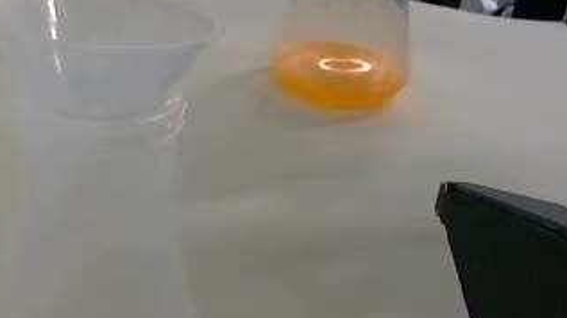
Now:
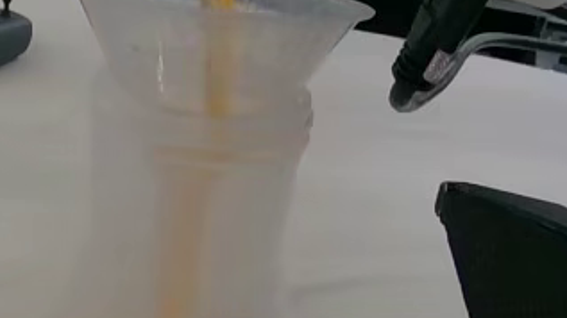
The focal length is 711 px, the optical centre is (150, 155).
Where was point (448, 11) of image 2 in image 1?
moved
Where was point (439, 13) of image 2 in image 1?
moved
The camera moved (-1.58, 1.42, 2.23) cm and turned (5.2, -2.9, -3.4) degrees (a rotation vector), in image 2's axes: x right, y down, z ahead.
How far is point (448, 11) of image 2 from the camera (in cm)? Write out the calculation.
In image 1: it moved, so can't triangulate
Depth ≈ 18.3 cm
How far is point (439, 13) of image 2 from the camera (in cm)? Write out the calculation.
In image 1: it moved, so can't triangulate
Depth ≈ 18.6 cm
